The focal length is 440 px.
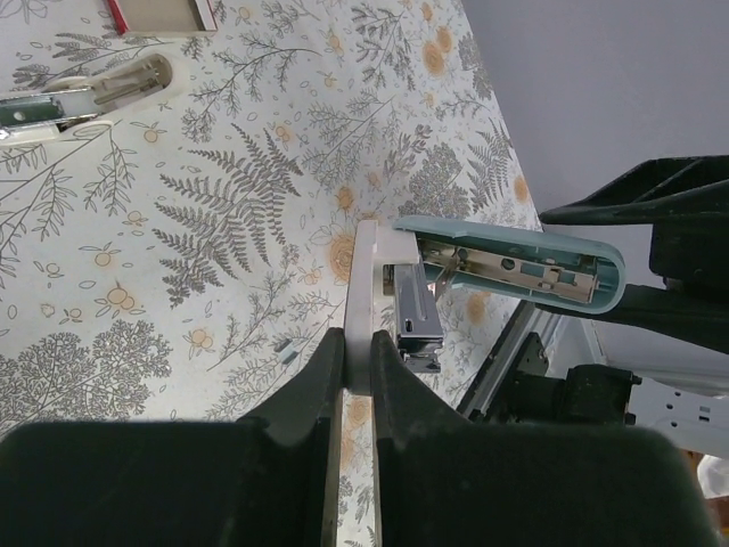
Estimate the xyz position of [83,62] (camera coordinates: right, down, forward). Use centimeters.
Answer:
(-17.3, -13.3, 26.8)

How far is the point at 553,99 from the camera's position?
0.642 m

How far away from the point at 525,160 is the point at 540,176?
38 mm

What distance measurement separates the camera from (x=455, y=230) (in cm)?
19.7

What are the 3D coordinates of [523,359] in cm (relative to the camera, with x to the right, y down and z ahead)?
(21.7, 11.1, 61.5)

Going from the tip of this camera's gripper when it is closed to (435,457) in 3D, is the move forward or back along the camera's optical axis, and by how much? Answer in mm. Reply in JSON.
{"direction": "back", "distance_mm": 116}

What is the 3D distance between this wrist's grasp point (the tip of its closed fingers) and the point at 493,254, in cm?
8.3

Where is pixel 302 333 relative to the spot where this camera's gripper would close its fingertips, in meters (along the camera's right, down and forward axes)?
(-0.051, 0.027, 0.224)

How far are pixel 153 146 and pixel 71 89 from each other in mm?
53

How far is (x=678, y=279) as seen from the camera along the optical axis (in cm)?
22.1

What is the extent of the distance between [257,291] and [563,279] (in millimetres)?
231

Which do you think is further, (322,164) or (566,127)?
(566,127)

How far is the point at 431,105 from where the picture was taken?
0.514 m

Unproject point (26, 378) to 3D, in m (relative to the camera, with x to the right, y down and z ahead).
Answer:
(-0.189, 0.055, 0.243)

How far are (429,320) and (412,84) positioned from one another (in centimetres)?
41.4

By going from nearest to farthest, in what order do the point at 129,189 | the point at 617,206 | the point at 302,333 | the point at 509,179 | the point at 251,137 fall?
the point at 617,206, the point at 129,189, the point at 251,137, the point at 302,333, the point at 509,179

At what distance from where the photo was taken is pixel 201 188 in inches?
12.50

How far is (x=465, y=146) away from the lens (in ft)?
1.833

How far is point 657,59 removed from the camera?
0.549 meters

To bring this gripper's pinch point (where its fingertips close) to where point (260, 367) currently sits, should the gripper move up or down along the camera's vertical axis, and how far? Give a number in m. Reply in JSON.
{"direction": "down", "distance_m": 0.050}

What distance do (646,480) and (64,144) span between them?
319 millimetres

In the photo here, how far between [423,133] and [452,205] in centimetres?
9.2

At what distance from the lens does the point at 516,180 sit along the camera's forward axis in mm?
650

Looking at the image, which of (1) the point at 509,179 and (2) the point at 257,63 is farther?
(1) the point at 509,179

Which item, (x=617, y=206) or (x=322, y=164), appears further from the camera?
(x=322, y=164)

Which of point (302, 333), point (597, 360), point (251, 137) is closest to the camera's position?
point (251, 137)

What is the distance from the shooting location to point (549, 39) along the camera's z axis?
23.49 inches
